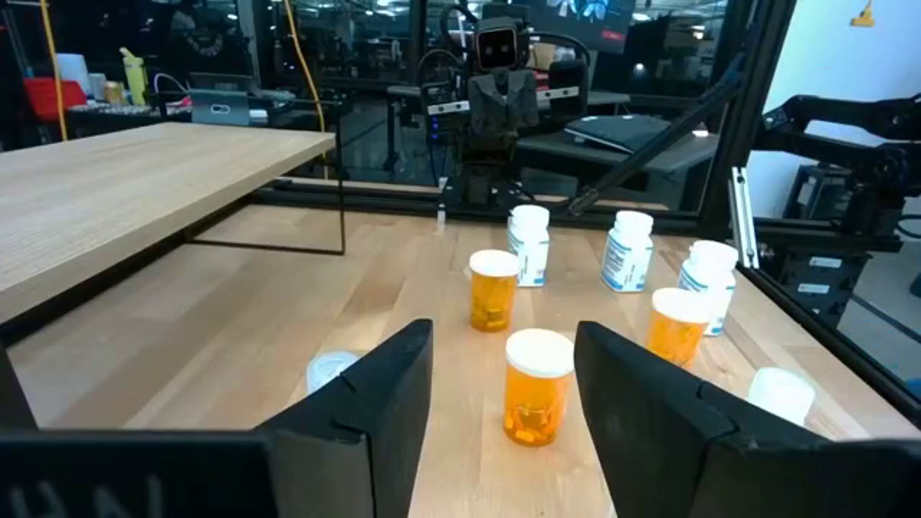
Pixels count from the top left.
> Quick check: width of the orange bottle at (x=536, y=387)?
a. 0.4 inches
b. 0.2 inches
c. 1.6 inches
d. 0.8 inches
c.
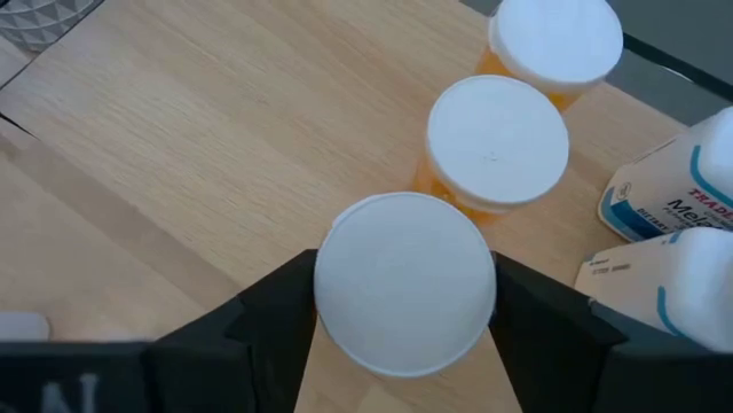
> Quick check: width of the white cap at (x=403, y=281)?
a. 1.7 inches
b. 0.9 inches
a.
